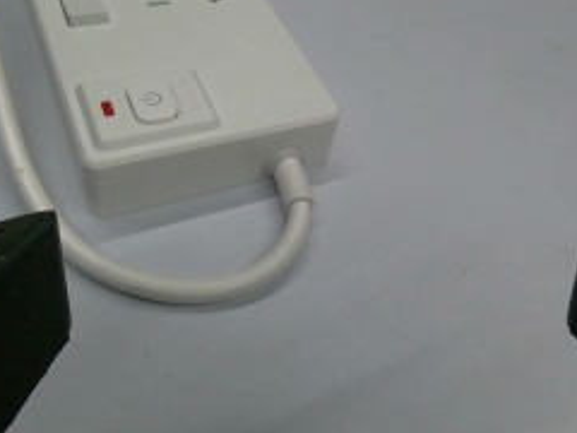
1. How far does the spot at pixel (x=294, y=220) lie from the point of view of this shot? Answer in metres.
0.165m
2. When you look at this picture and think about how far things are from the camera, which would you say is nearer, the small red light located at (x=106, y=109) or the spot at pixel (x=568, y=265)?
the small red light located at (x=106, y=109)
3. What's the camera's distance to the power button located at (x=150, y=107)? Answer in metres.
0.160m
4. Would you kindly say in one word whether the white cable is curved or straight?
Curved
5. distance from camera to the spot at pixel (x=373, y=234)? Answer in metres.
0.181m
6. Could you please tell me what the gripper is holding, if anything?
Nothing.
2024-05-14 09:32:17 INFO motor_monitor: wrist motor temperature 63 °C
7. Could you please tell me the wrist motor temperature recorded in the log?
The recorded wrist motor temperature is 63 °C.
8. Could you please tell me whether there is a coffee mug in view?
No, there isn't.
